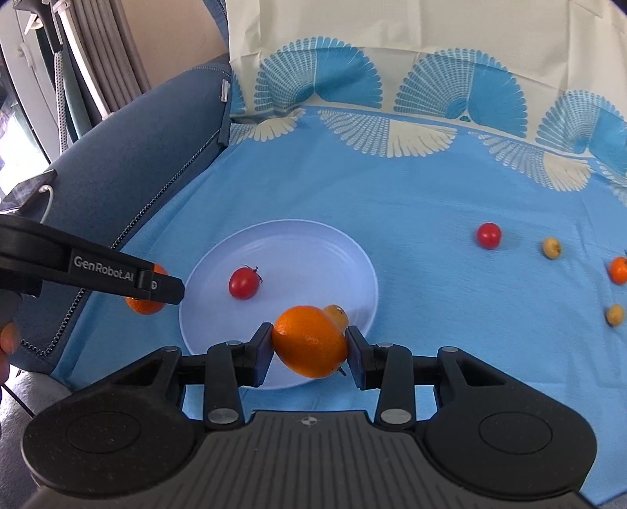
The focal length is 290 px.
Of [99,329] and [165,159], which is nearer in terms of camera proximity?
[99,329]

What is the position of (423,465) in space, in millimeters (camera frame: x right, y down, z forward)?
(20, 37, 41)

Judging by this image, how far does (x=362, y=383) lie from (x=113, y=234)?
39.0cm

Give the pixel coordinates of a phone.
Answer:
[29,188]

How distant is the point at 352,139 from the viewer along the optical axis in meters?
0.462

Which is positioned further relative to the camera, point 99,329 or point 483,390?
point 99,329

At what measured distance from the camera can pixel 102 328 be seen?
0.921ft

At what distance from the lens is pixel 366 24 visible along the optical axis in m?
0.393

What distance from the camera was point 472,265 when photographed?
289 mm

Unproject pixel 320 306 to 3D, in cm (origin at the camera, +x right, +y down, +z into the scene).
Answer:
(0.9, 4.2, 27.9)

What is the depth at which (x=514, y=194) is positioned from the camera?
1.130 feet

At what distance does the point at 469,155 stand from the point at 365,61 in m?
0.254

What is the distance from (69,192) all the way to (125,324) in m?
0.186

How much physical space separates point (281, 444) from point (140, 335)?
294 millimetres

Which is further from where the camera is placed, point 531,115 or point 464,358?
point 531,115

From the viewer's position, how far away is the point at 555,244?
263mm

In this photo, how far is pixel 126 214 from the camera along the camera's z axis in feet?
1.175

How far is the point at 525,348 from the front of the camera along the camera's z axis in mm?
216
